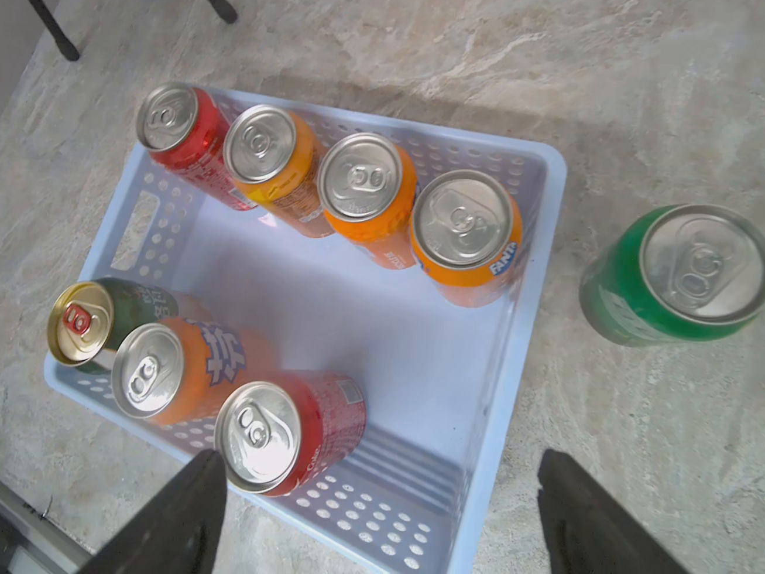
Prompt: Counting the orange can at (369, 174) and the green aluminium soda can at (681, 282), how many lie further right in the image than the green aluminium soda can at (681, 282): none or one?
Response: None

Prompt: If someone at the camera is told to take the leftmost of the two, which do they pick, the orange can at (369, 174) or the green aluminium soda can at (681, 282)?
Response: The orange can

Prompt: If the photo is cropped starting at the lower edge, would the orange can at (369, 174) be removed before the green aluminium soda can at (681, 282)?
Response: No

